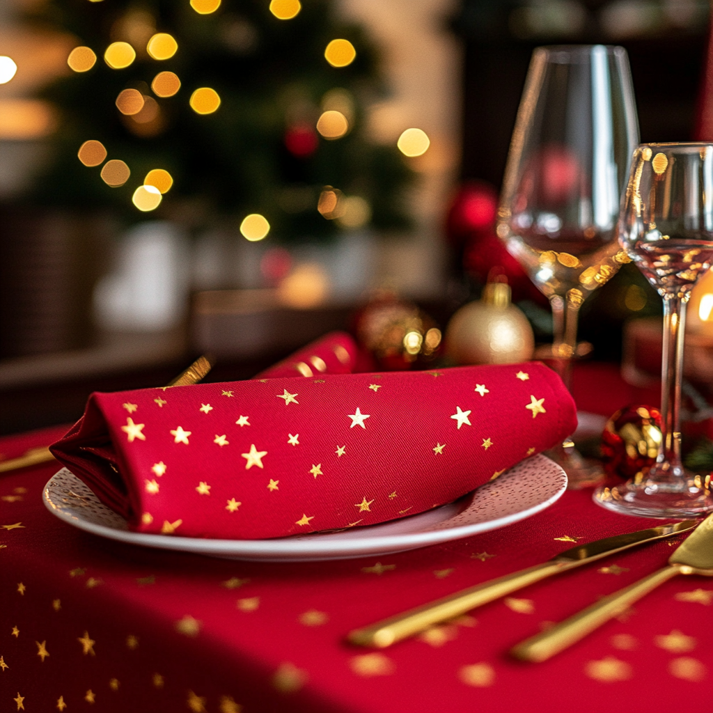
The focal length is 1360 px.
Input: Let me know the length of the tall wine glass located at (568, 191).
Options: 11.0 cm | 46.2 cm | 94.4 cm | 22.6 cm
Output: 22.6 cm
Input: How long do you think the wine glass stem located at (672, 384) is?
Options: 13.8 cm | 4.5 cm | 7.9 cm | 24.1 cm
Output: 7.9 cm
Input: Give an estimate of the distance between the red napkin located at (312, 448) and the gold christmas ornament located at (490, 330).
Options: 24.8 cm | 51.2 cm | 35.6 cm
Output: 35.6 cm
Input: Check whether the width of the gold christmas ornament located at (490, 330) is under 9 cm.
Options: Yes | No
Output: Yes
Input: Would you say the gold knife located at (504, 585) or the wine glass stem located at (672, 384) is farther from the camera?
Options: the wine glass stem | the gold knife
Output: the wine glass stem
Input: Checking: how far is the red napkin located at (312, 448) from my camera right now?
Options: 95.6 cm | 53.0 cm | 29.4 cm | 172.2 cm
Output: 53.0 cm
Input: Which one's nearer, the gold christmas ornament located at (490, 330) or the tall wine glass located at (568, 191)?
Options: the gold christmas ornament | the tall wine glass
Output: the tall wine glass
